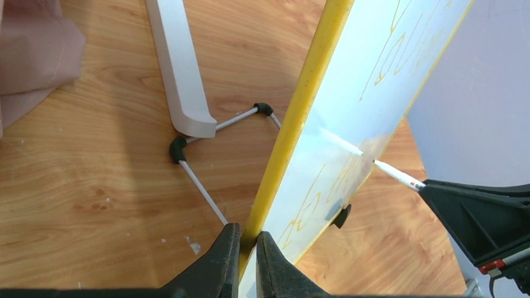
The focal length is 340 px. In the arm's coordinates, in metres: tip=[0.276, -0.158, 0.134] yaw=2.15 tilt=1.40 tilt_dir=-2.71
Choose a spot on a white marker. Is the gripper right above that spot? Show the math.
White marker: pixel (405, 178)
Spot straight below the gripper: (129, 280)
Offset right in the image ≈ 0.204 m
Offset up in the image ≈ 0.111 m
Image right, in the arm's axes = (cos(yaw), sin(yaw)) = (cos(2.15), sin(2.15)) = (-0.547, 0.837)
Image up, in the arm's axes = (-sin(yaw), cos(yaw)) = (-0.837, -0.547)
Move = offset right × image right + offset up × image up = 0.204 × (-0.547, 0.837) + 0.111 × (-0.837, -0.547) = (-0.204, 0.110) m
Goal = tip + move = (0.276, -0.158) + (-0.204, 0.110) = (0.072, -0.048) m
Length of the move = √((-0.204)² + 0.110²) = 0.232 m
Lined up (within 0.02 m)? 0.232 ≥ 0.02, so no
